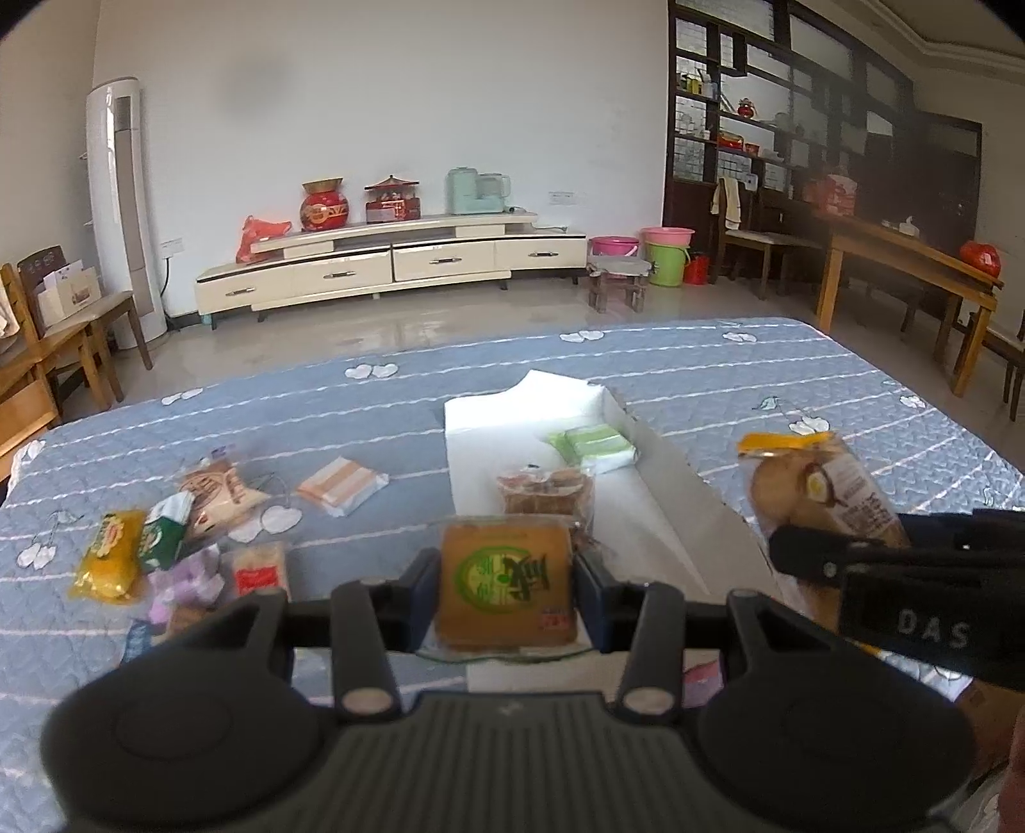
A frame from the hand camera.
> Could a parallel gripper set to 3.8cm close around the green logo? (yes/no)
Yes.
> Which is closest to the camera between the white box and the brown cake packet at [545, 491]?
When the white box and the brown cake packet at [545, 491] are compared by distance to the camera, the closer is the brown cake packet.
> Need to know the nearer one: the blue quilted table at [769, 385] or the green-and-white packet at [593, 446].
In this photo, of the blue quilted table and the green-and-white packet at [593, 446], the one closer to the camera is the green-and-white packet.
